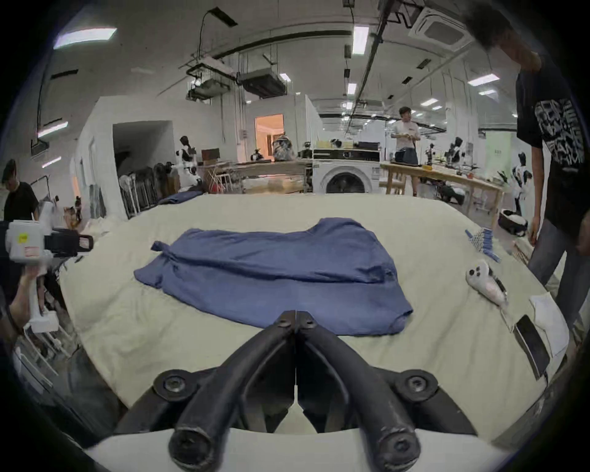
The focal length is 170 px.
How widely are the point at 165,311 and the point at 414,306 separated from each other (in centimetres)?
49.6

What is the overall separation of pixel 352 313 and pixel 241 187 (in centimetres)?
202.5

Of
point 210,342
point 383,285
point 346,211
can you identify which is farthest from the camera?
point 346,211

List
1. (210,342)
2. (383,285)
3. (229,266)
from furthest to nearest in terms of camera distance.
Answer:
(229,266)
(383,285)
(210,342)

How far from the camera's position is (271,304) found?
30.0 cm

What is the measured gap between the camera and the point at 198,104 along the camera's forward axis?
4.178 metres

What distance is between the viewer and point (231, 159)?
5702 millimetres

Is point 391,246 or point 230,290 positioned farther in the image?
point 391,246

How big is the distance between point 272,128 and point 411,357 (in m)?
6.994

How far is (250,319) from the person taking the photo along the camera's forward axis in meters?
0.270

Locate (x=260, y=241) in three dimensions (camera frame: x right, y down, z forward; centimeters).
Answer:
(-10.1, 1.4, 50.5)

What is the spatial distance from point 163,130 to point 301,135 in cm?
464.0

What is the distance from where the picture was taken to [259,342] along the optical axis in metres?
0.083

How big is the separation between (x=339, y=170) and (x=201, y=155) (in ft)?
17.102

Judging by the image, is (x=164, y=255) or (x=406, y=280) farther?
(x=164, y=255)

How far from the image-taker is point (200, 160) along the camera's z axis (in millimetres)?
4777

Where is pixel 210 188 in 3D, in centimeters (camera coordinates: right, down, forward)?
(-233.4, -131.2, 437.2)

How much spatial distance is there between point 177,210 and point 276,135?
6.117 metres

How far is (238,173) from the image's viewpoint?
1741mm

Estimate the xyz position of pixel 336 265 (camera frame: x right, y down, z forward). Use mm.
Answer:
(93, 67, 384)

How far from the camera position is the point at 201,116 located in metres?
4.422

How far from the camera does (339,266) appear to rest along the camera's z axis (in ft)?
1.248

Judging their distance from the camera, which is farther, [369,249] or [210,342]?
[369,249]
